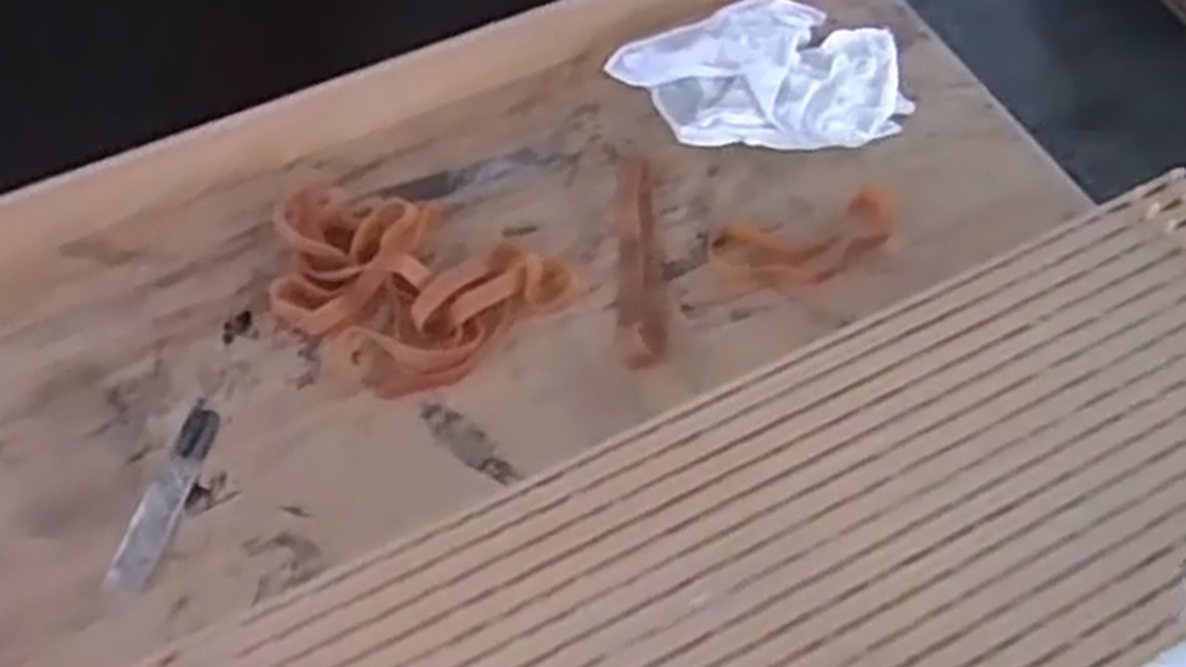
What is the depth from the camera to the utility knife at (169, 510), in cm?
74.2
